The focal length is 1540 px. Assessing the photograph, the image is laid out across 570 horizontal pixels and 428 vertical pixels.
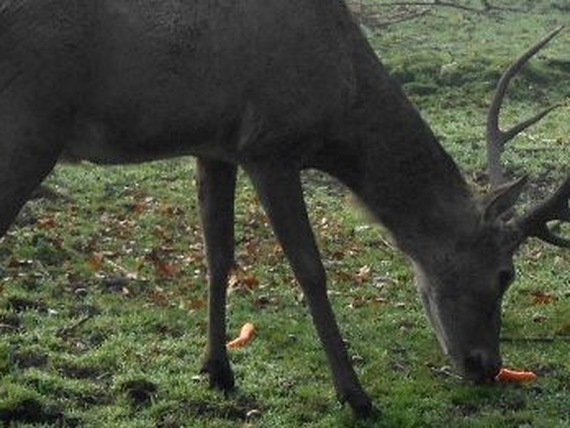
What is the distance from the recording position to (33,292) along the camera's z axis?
884cm

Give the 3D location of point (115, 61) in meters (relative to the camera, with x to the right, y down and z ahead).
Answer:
(-0.76, -0.68, 6.86)

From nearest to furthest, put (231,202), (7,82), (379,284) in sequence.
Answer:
(7,82)
(231,202)
(379,284)

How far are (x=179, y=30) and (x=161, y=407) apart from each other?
1.74m

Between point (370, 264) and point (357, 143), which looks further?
point (370, 264)

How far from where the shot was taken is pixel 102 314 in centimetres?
857

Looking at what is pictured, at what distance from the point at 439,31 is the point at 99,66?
1093 centimetres

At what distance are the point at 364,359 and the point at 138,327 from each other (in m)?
1.26

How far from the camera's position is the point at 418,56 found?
50.8ft

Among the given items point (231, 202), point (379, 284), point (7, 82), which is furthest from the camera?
point (379, 284)

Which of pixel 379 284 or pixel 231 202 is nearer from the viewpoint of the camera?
pixel 231 202

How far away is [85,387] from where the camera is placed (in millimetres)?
7347

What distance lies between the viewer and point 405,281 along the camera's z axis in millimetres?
9406

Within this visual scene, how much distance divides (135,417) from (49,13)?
186 centimetres

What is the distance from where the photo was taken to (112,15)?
22.6 feet

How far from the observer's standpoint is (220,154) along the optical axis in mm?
7259

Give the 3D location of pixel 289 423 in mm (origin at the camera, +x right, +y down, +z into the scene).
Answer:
(18, 950, 7020)

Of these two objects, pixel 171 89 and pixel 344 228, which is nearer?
pixel 171 89

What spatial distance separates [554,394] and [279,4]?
89.2 inches

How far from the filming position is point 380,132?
7.48m

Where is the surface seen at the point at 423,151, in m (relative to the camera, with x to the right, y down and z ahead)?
(0.67, -0.30, 7.55)

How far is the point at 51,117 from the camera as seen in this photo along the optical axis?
21.7 feet

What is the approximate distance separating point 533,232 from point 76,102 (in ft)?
7.52
